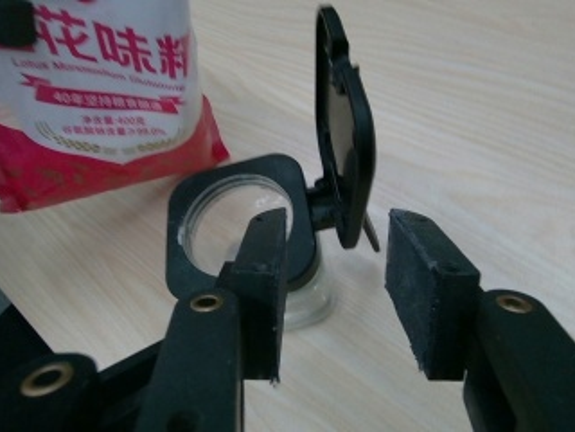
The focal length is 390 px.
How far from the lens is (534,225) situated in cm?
23.9

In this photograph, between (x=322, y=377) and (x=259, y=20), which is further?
(x=259, y=20)

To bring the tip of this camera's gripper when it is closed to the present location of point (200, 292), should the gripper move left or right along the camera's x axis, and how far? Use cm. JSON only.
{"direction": "left", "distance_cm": 3.0}

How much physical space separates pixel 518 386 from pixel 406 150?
0.827ft

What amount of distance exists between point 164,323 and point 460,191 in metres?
0.221

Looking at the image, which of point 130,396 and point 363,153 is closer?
point 130,396

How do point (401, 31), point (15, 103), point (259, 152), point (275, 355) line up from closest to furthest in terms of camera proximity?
1. point (275, 355)
2. point (15, 103)
3. point (259, 152)
4. point (401, 31)

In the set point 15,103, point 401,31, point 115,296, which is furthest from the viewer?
point 401,31

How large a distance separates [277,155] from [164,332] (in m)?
0.146

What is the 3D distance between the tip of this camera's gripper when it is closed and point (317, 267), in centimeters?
7.3

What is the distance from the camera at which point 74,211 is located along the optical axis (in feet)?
1.102

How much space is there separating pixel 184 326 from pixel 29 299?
301mm

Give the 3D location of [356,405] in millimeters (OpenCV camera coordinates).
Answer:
(39, 106, 215)

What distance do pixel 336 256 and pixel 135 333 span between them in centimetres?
14.6

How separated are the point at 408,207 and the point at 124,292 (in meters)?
0.211

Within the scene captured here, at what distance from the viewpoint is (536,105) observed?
282mm

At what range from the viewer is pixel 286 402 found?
0.225 m

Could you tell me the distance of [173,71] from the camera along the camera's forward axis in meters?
0.193

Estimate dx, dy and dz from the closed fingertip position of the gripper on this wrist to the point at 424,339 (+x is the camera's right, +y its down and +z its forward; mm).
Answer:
(14, 19, -34)

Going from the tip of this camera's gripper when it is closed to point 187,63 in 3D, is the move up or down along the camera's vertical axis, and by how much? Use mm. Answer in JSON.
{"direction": "up", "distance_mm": 81}

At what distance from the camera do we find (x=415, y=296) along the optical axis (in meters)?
0.083

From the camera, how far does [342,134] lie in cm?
12.6

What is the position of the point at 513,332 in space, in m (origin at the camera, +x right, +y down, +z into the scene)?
(0.037, 0.019, 0.061)

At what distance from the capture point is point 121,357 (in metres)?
0.263

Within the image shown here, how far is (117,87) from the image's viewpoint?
7.74 inches

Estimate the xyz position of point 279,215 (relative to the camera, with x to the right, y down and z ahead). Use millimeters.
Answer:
(-2, 0, 111)

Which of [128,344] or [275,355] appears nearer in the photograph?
[275,355]
